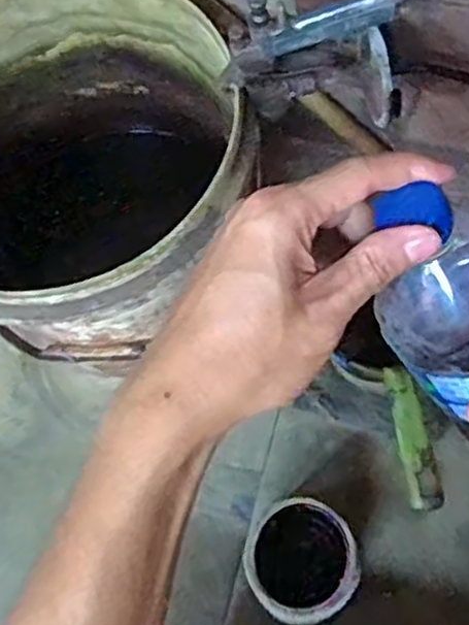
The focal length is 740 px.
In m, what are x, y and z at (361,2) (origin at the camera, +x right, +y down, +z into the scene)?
(0.091, -0.224, 0.501)

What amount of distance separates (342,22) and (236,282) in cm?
30.9

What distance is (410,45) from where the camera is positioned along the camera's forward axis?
63.7 cm

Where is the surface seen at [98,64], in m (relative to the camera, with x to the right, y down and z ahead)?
(-0.149, -0.274, 0.792)

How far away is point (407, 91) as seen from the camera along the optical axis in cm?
70.0

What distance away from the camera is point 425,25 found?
2.008 ft

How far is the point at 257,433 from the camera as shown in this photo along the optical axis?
86.6 cm

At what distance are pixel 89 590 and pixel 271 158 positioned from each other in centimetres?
65.3

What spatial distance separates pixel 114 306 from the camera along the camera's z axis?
58.5 cm

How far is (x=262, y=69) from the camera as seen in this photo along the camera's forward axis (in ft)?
1.82

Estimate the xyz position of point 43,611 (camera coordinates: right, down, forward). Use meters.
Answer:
(-0.064, 0.098, 0.284)

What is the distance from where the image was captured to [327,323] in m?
0.30

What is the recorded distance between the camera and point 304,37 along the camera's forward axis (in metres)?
0.52

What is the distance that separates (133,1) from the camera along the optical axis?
2.178 feet
